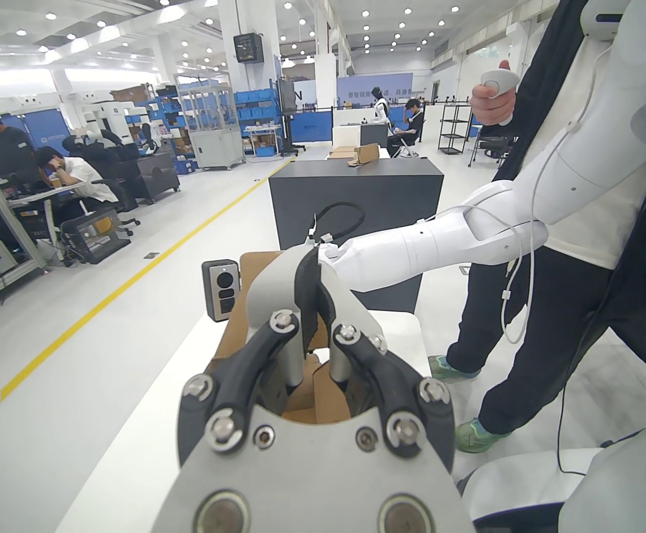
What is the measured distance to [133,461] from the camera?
39.3 cm

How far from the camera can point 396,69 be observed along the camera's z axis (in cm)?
598.1

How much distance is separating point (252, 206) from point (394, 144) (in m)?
2.702

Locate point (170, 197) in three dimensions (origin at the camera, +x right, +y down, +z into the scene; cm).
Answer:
(-250.6, -125.8, 408.7)

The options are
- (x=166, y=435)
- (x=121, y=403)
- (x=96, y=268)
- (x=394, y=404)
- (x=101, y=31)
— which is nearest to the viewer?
(x=394, y=404)

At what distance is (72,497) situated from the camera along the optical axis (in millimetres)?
809

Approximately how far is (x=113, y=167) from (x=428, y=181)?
12.839 ft

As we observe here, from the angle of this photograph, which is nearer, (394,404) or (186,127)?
(394,404)

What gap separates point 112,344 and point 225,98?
5653 millimetres

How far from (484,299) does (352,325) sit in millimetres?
900

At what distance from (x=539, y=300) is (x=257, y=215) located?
2.906 m

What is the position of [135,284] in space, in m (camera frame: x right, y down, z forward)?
(-1.533, 0.123, 2.003)

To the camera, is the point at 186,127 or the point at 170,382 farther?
the point at 186,127

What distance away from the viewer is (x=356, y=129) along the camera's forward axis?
2274 mm

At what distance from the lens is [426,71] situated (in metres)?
5.833

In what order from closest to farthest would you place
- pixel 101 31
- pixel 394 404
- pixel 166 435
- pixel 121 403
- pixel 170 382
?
pixel 394 404
pixel 166 435
pixel 170 382
pixel 121 403
pixel 101 31

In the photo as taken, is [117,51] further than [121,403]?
Yes

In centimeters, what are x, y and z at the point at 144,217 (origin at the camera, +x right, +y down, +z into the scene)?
(-244.6, -75.2, 335.7)

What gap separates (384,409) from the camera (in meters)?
0.063

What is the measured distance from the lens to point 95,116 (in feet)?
10.136

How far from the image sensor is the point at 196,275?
206.2 centimetres

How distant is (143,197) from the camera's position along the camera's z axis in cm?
366.8

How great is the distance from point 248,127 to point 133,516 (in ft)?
22.481
